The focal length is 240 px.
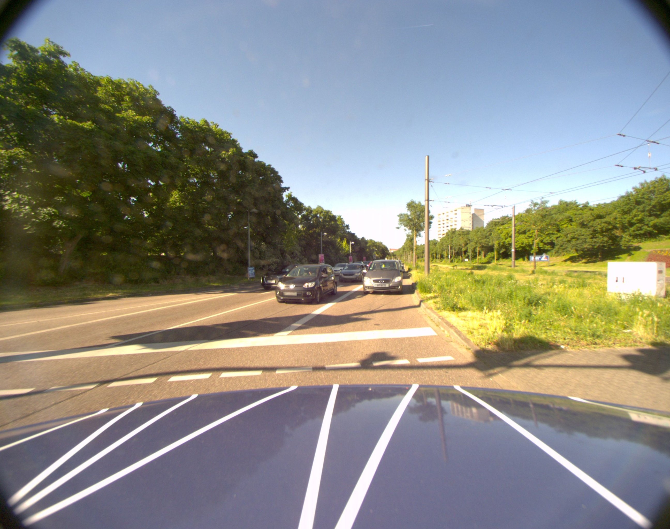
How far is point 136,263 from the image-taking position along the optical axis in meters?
15.4

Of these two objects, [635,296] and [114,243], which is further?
[114,243]

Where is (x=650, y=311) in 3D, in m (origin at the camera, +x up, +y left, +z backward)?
(-0.97, -6.86, -5.14)

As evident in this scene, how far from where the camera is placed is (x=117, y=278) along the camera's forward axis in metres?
13.6

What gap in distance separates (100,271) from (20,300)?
10.4 feet

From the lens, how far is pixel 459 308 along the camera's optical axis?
6.54 metres

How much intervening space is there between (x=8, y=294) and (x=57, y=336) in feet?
29.6

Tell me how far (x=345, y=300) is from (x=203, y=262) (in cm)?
1360

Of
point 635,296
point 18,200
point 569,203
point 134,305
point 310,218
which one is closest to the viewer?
point 635,296

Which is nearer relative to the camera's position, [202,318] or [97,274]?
[202,318]

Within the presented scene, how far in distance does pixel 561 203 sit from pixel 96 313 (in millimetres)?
79168

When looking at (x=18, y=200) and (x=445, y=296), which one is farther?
(x=18, y=200)

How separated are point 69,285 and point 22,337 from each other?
8.93 metres

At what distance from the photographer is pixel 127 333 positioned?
5.78 metres

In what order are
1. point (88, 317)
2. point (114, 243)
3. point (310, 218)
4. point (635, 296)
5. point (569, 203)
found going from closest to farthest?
point (635, 296)
point (88, 317)
point (114, 243)
point (310, 218)
point (569, 203)

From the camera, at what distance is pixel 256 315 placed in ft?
24.7

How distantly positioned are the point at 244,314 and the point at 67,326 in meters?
4.83

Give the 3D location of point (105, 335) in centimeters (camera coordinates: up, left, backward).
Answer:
(-164, 553, -564)

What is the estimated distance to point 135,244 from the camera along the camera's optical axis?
17152 mm

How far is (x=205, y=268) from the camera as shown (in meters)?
19.0

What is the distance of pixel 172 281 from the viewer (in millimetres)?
16273

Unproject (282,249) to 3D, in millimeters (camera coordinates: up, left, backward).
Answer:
(2348, 7132, -31392)

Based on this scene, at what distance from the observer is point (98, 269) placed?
13.3 m
